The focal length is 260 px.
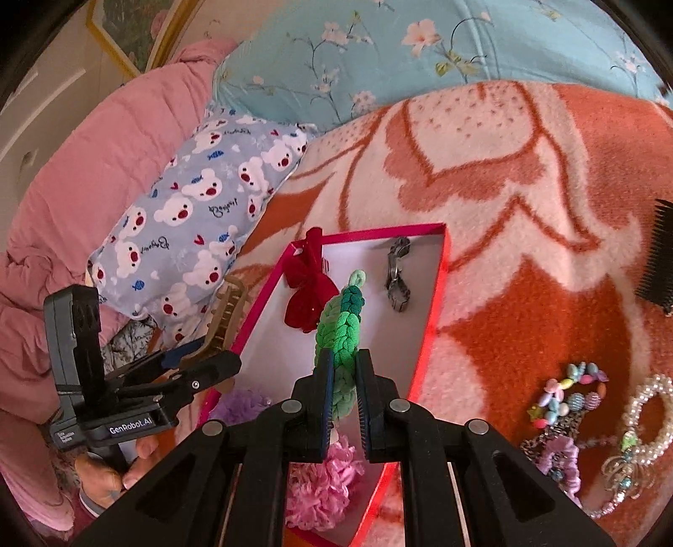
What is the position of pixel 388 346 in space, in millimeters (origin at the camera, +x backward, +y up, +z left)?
(-207, -47, -39)

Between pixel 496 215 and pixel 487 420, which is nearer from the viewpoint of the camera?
pixel 487 420

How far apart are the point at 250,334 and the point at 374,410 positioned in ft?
0.824

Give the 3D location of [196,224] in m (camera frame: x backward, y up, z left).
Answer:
(-0.389, 0.113, 0.249)

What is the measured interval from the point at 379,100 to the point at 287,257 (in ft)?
1.084

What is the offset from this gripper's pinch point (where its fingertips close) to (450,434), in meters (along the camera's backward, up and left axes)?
(0.059, -0.011, -0.035)

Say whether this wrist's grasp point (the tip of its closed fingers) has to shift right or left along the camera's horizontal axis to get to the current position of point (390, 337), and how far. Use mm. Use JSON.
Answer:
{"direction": "right", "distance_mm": 40}

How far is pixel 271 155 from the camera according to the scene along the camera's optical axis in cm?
46.7

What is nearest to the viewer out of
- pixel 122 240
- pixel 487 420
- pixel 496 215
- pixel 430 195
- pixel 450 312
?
pixel 487 420

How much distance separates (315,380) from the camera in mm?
97

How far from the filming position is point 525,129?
225 millimetres

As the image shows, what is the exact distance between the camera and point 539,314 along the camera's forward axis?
0.159 metres

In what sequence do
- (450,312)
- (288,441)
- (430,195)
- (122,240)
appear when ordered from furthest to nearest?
1. (122,240)
2. (430,195)
3. (450,312)
4. (288,441)

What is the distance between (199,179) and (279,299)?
0.292 meters

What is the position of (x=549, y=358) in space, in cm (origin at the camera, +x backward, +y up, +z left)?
(-14.0, -5.0, -15.3)

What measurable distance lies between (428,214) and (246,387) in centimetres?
28.0

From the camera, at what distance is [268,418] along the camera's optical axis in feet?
0.242

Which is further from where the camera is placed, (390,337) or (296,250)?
(296,250)

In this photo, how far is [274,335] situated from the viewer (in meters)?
0.290

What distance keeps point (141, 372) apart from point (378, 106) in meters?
0.522

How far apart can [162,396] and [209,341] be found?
0.257 ft

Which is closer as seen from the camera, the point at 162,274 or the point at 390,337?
the point at 390,337

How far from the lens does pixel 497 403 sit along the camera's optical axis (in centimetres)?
14.4

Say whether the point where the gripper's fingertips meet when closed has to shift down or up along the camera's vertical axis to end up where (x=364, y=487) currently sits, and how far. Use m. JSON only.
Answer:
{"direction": "down", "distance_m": 0.088}

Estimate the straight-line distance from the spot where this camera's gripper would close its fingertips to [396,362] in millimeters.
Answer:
80

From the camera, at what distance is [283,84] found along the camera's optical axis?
0.413m

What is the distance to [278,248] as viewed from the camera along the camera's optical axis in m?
0.403
